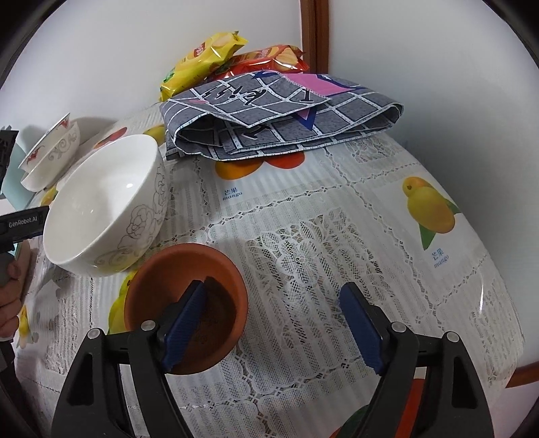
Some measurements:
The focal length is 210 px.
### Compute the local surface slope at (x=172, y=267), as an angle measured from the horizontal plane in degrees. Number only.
53

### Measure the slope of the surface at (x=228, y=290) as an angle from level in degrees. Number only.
49

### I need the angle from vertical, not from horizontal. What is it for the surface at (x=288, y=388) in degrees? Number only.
90

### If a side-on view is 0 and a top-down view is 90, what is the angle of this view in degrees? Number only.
54

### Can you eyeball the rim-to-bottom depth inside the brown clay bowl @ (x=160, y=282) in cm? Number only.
2.2

